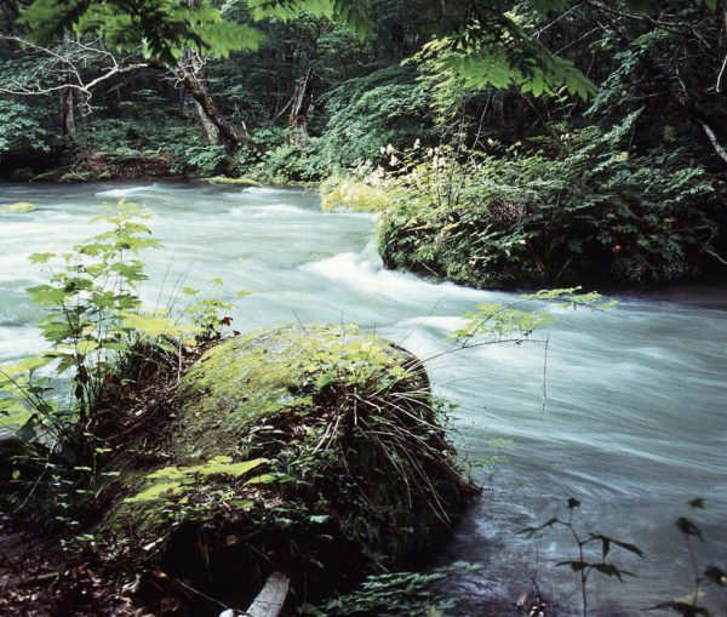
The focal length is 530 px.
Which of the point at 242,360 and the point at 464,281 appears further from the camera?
the point at 464,281

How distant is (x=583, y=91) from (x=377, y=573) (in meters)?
2.02

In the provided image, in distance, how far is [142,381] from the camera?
3457mm

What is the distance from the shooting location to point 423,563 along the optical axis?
2.52m

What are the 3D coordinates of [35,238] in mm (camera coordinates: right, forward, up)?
(-6240, 10078, 1338)

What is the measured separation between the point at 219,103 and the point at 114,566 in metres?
28.1

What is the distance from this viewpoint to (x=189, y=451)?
2590mm

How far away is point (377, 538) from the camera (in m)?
2.35

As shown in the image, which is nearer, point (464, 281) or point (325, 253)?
point (464, 281)

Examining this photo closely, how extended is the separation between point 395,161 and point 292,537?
7990mm

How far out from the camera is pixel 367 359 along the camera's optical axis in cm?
268

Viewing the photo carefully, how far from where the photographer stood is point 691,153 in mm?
8484

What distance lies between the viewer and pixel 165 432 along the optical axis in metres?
2.83

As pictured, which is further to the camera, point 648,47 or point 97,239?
point 648,47

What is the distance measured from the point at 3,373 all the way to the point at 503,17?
302 centimetres

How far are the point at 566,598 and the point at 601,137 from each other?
8.43 metres

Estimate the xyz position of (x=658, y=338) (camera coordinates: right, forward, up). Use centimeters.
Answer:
(345, 620, -35)

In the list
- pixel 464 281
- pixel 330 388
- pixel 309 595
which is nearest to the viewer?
pixel 309 595

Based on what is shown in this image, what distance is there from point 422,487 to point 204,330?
2024mm

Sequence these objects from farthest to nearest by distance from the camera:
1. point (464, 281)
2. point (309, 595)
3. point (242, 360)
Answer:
1. point (464, 281)
2. point (242, 360)
3. point (309, 595)

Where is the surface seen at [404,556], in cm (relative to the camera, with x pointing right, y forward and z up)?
(19, 245, -115)

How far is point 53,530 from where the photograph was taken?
7.91 feet

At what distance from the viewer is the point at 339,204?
13773 millimetres
